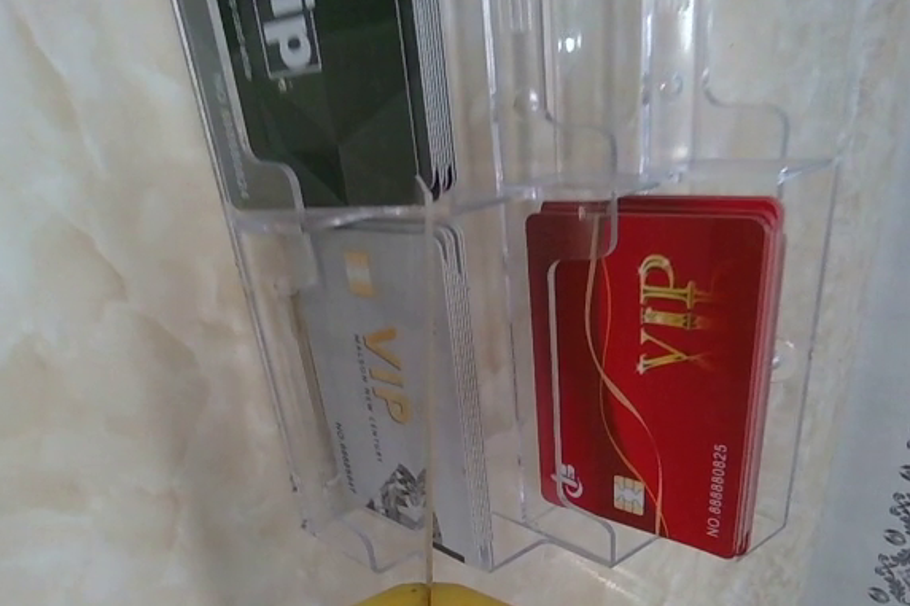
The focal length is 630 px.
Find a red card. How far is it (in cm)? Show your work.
Location: (654, 333)
Opposite edges: (536, 371), (767, 379)
Span in the image = √((767 - 536)² + (379 - 371)²) = 231 px
True span ≈ 5.5 cm
Depth = focal length · true span / span in the image = 630 · 5.5 / 231 = 15.0 cm
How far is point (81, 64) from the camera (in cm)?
12.9
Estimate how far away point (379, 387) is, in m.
0.15
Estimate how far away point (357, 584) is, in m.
0.22
